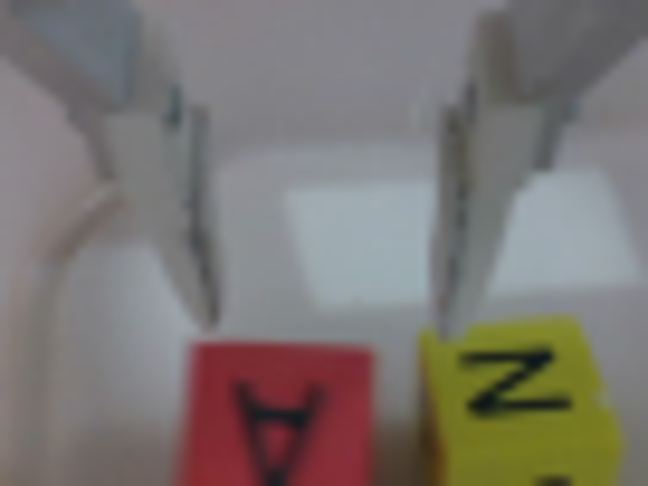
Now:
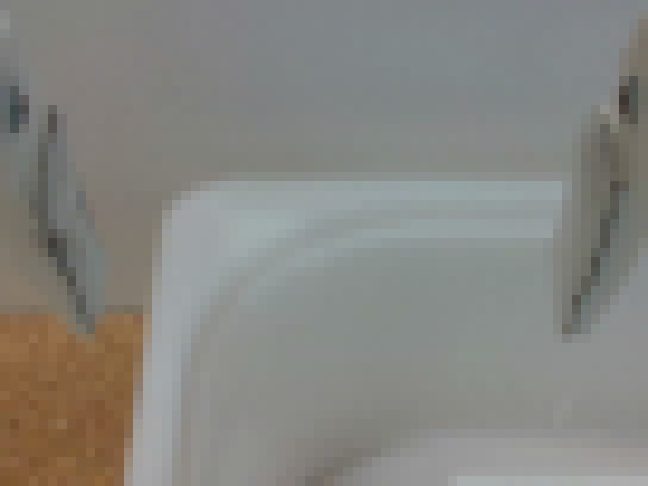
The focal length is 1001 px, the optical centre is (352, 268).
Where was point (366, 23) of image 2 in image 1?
out of view
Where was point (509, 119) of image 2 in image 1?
out of view
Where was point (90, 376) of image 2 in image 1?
out of view
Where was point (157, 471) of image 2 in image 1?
out of view
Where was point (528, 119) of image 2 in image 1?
out of view
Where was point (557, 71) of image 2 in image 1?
out of view
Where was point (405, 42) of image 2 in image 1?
out of view
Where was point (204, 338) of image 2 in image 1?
out of view
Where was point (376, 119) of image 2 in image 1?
out of view
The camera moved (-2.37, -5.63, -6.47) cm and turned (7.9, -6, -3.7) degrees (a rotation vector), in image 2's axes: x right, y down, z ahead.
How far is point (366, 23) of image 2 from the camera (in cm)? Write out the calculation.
In image 1: out of view, so can't triangulate
Estimated depth ≈ 37.7 cm
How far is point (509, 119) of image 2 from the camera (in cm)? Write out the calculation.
In image 1: out of view, so can't triangulate
Estimated depth ≈ 40.6 cm
